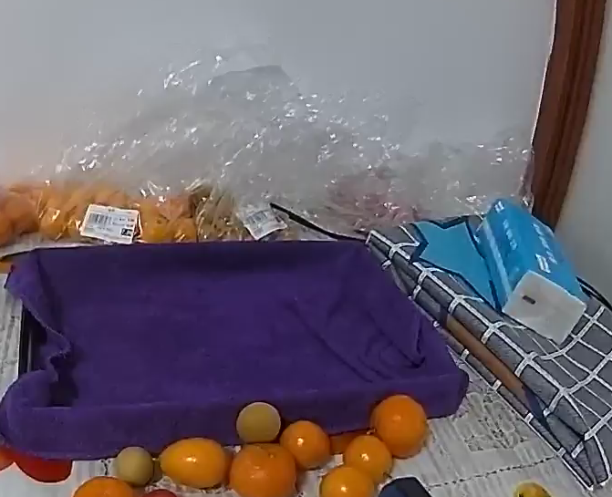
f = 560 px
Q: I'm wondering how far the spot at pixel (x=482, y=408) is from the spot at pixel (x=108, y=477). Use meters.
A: 0.315
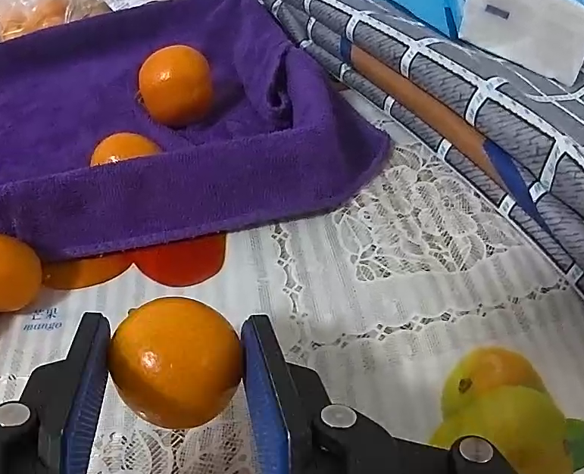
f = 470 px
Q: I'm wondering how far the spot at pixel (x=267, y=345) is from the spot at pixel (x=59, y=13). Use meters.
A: 0.396
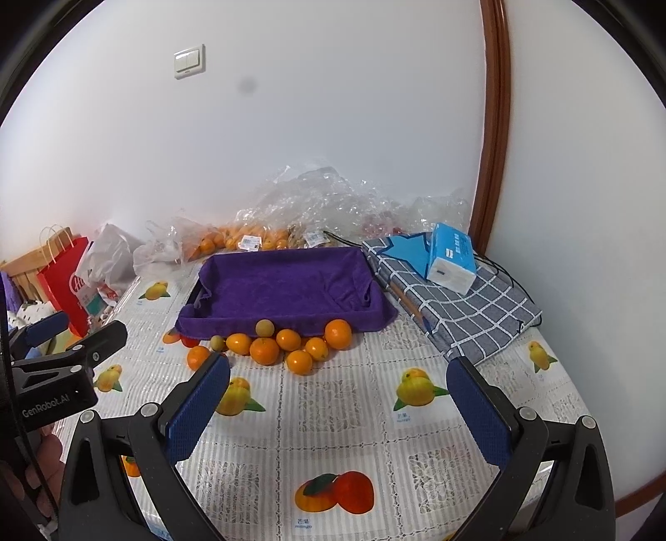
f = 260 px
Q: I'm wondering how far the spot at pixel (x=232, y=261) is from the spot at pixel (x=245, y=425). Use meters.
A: 0.358
